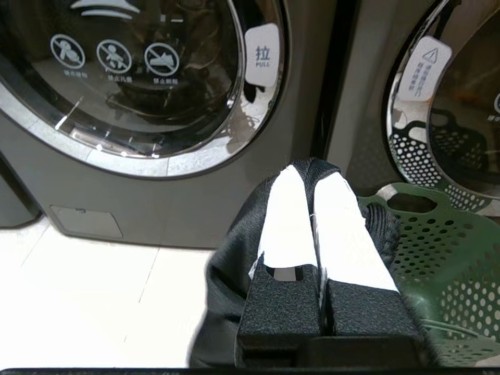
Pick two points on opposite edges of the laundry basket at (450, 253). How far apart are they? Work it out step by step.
True size ~ 30.5 cm
Edge pixels: (422, 187), (493, 355)
Size in the image = sqrt((493 - 422)**2 + (355 - 187)**2) = 182 px
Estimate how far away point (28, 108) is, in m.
0.592
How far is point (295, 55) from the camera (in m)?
0.529
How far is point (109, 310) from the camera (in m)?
0.814
